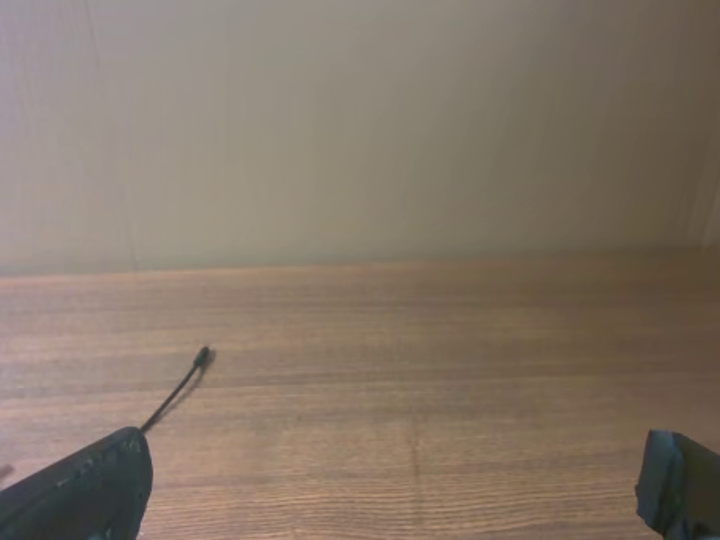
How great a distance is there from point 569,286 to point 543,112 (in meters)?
0.207

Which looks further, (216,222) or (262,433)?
(216,222)

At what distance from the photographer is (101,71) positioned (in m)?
0.553

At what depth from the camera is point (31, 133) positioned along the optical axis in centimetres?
57.6

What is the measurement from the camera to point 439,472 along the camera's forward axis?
0.334 meters

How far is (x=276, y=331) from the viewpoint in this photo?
0.499 metres

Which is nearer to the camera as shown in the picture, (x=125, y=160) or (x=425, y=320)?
(x=425, y=320)

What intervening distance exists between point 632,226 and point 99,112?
2.141ft

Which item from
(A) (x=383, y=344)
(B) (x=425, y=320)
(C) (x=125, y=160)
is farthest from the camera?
(C) (x=125, y=160)

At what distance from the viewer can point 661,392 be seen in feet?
1.297

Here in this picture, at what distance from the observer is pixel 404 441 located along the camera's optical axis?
0.360m

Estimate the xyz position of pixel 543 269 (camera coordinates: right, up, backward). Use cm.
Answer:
(22.3, 0.1, -61.1)

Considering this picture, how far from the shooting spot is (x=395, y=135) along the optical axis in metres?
0.594

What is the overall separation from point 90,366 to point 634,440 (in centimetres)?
43.7

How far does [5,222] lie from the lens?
61.4cm

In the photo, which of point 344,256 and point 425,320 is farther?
point 344,256

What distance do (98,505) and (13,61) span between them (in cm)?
60.9

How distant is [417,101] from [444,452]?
15.37 inches

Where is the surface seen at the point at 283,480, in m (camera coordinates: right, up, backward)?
(-0.048, -0.134, -0.334)

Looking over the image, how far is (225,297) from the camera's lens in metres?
0.563

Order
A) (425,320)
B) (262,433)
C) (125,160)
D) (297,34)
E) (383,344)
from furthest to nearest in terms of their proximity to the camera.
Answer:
1. (125,160)
2. (297,34)
3. (425,320)
4. (383,344)
5. (262,433)

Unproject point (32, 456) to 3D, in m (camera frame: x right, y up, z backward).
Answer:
(-0.219, -0.125, -0.365)

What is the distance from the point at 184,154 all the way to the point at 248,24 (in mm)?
156
